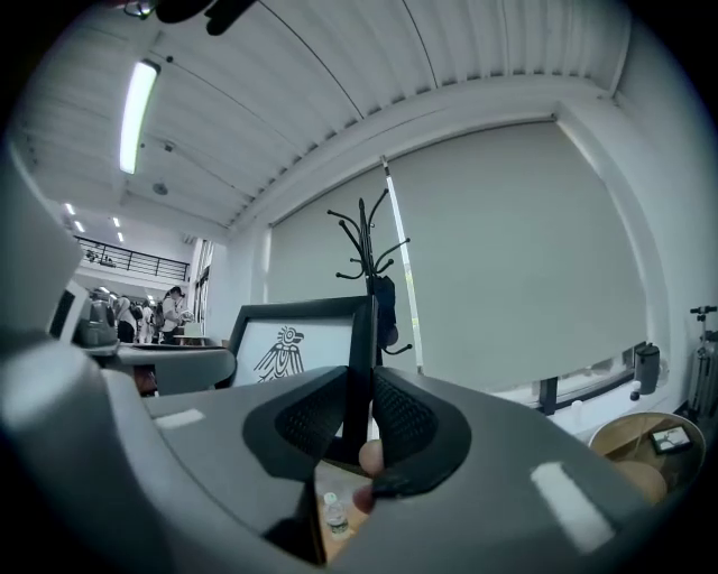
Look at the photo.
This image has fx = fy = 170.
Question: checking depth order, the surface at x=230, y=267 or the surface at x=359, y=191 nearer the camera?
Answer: surface at x=359, y=191

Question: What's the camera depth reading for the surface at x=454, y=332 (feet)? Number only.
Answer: 3.0

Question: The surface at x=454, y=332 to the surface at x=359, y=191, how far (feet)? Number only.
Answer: 4.6

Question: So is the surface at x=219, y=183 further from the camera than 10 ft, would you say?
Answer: No.

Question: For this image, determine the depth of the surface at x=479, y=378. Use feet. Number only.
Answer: 2.6

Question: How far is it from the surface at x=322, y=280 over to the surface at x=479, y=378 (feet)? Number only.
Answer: 4.6

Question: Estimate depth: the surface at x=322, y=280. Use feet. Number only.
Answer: 4.9

